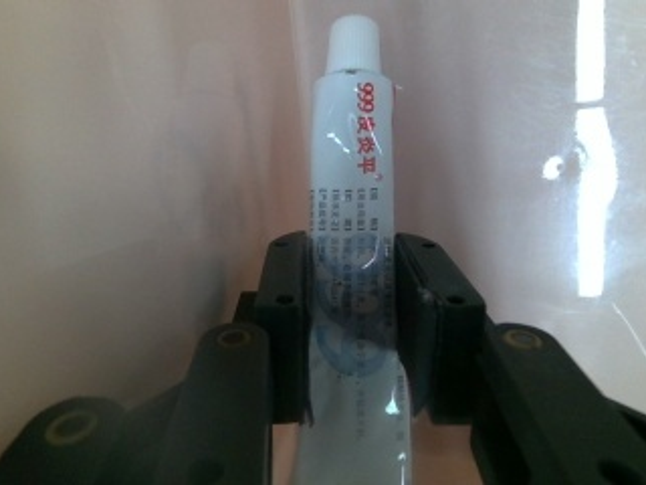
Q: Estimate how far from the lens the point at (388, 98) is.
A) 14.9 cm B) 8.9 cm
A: B
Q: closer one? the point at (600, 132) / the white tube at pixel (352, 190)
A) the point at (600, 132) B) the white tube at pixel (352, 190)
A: B
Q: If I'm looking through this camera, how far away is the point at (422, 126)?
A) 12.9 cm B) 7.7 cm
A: A
